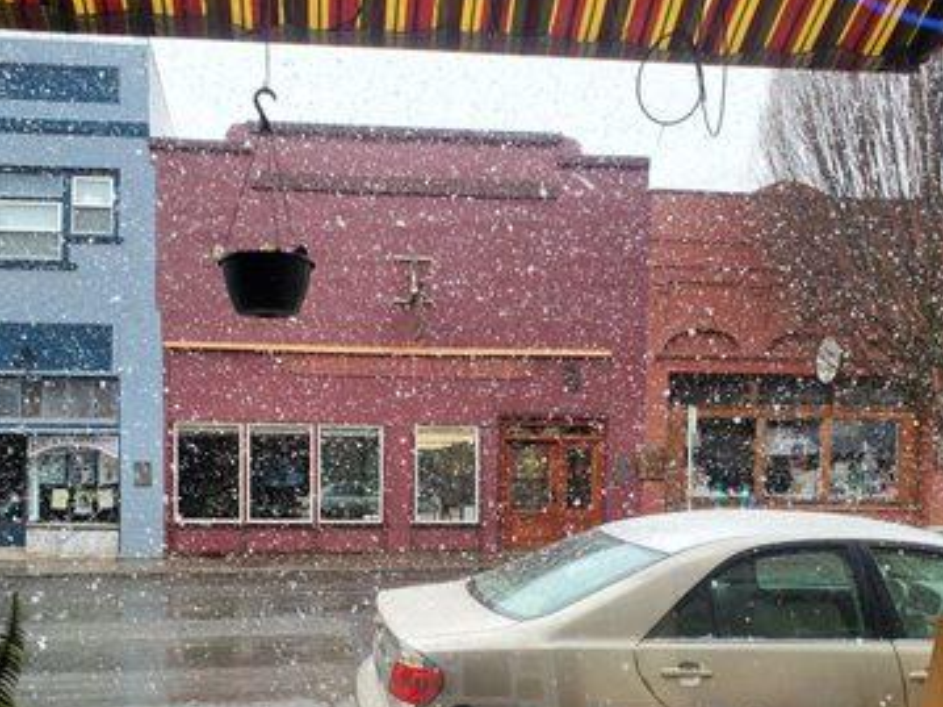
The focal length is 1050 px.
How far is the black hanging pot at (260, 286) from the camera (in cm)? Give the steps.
Edges: (218, 264), (315, 264)
True span ≈ 36.0 cm
Span in pixels = 315 − 218 = 97 px
Distance from the camera = focal length × true span ÷ span in pixels = 1050 × 36.0 ÷ 97 = 389.7 cm
